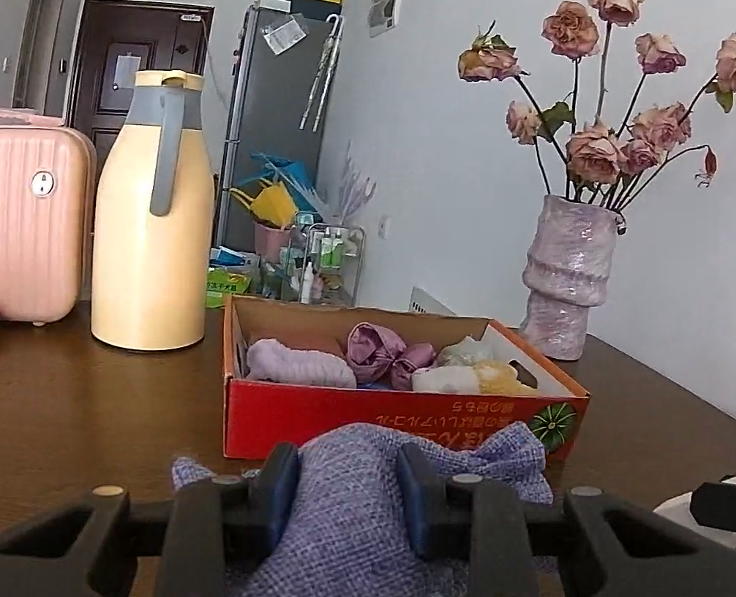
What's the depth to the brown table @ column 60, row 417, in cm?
41.2 cm
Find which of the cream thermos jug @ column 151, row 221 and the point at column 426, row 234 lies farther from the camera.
the point at column 426, row 234
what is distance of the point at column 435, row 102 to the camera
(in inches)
70.4 in
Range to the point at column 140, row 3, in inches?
155.2 in
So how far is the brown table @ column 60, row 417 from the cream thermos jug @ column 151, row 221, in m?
0.226 m
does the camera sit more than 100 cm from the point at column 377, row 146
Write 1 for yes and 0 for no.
1
